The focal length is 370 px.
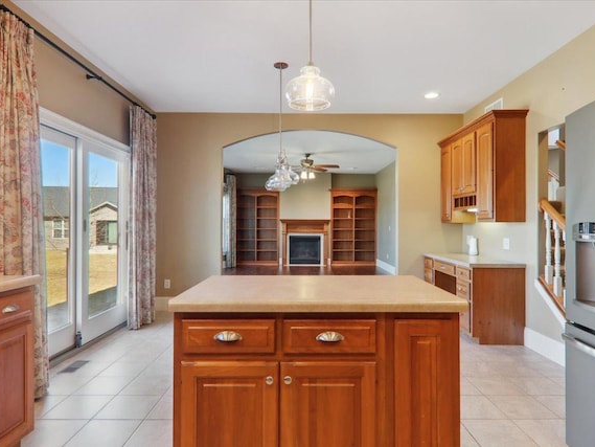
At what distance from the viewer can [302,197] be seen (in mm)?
10851

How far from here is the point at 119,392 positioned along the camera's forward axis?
2.84m

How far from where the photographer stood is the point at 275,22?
115 inches

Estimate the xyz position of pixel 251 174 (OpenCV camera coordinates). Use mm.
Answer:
(-1346, -1444, 10993)

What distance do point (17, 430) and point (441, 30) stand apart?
3.86 metres

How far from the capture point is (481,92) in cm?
437

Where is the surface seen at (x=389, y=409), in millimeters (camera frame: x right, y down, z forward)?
(386, 779, 1552)

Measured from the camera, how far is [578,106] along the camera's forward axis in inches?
120

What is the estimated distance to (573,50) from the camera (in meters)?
3.13

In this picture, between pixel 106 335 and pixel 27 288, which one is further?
pixel 106 335

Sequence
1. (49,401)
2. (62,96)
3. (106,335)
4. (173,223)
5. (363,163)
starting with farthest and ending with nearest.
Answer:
1. (363,163)
2. (173,223)
3. (106,335)
4. (62,96)
5. (49,401)

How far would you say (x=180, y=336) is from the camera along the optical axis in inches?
61.9

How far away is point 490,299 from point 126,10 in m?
4.21

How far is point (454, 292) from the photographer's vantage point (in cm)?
471

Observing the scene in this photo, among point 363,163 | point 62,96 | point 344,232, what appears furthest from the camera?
point 344,232

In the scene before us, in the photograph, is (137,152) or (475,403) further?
(137,152)

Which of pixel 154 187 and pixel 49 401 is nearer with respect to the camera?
pixel 49 401

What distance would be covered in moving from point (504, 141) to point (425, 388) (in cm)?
320

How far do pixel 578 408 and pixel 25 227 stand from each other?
348cm

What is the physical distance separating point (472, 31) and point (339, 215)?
8200 mm

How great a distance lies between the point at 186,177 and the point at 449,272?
3681 millimetres

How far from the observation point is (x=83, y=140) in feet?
12.2

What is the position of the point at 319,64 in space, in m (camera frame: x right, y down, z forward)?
(0.22, -1.56, 3.66)
